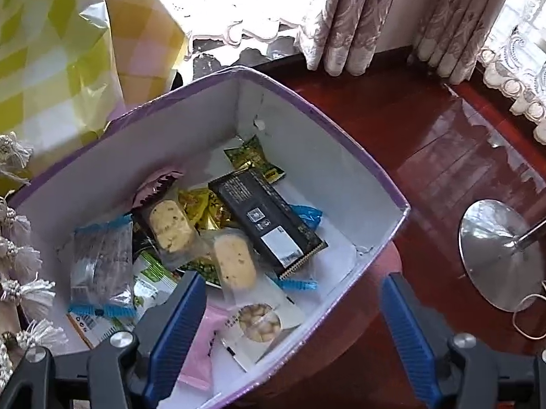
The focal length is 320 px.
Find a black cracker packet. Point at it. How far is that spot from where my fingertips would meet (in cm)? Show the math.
Where the fingertips would meet: pixel (295, 288), depth ≈ 12.9 cm
Black cracker packet: pixel (279, 235), depth ≈ 31.8 cm
Forward = object depth − fingertip depth = 31.8 − 12.9 = 18.9 cm
Right of the fingertips ≈ -1.4 cm
Down from the fingertips ≈ -0.1 cm
Total distance = √(forward² + right² + down²) = √(18.9² + (-1.4)² + (-0.1)²) = 19.0 cm
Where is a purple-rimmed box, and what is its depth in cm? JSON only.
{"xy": [186, 128], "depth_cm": 34.1}
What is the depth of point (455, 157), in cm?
117.0
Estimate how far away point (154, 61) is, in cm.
44.2
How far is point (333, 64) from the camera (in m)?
1.06
